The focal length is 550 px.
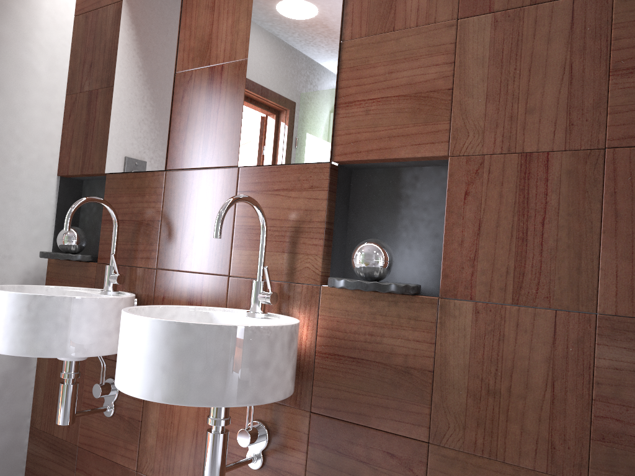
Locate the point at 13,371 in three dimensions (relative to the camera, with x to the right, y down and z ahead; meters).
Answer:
(-1.11, 0.49, 2.02)

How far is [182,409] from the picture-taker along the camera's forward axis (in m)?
1.63

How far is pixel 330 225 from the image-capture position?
4.68 feet

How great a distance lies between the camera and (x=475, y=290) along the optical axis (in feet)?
3.86

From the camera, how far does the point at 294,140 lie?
1483 millimetres

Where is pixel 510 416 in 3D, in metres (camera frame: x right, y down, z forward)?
(0.39, 0.36, 1.11)

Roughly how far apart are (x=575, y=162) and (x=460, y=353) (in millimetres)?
456

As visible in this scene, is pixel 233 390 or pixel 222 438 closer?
pixel 233 390

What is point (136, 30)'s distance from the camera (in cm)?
192

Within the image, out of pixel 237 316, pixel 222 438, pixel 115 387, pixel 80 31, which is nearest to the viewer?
pixel 222 438

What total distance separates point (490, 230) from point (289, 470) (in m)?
0.78

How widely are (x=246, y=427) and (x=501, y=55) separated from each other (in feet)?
3.58

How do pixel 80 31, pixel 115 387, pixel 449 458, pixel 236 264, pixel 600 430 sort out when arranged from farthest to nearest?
pixel 80 31 > pixel 115 387 > pixel 236 264 > pixel 449 458 > pixel 600 430

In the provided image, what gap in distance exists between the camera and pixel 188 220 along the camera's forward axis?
169cm

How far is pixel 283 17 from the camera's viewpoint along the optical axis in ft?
5.07

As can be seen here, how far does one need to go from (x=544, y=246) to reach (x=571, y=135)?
23 cm

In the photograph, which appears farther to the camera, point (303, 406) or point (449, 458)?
point (303, 406)

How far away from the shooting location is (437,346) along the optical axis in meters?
1.21

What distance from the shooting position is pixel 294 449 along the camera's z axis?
1398 mm

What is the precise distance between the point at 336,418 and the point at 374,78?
0.84 meters

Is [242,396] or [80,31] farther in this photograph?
[80,31]

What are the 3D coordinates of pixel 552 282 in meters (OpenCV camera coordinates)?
(0.47, 0.09, 1.09)

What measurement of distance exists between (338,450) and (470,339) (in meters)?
0.43
